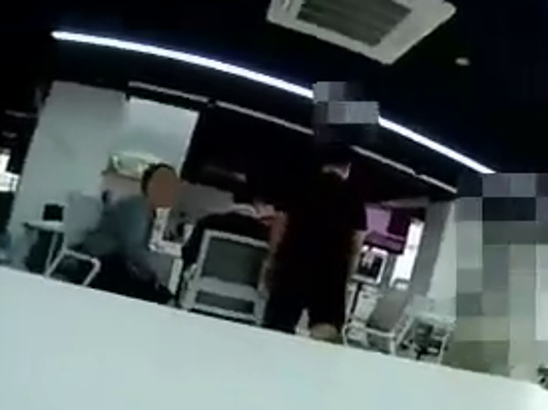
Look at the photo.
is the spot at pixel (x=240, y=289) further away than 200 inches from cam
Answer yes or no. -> No
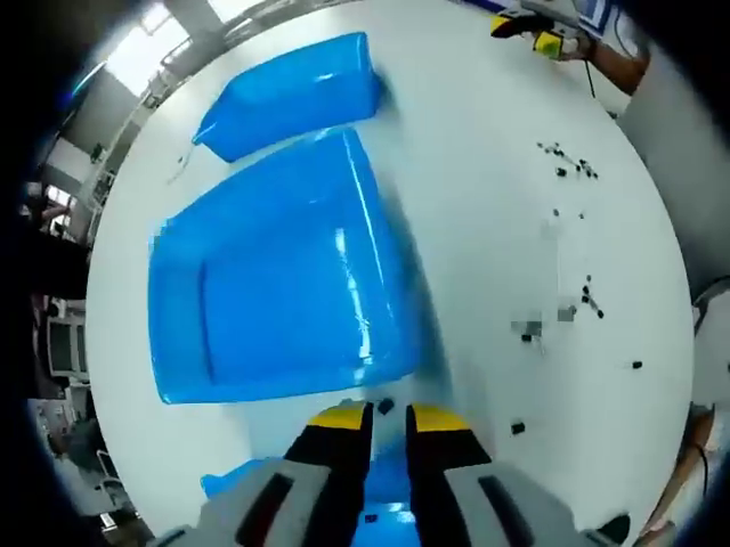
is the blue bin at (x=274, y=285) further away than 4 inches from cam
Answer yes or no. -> Yes
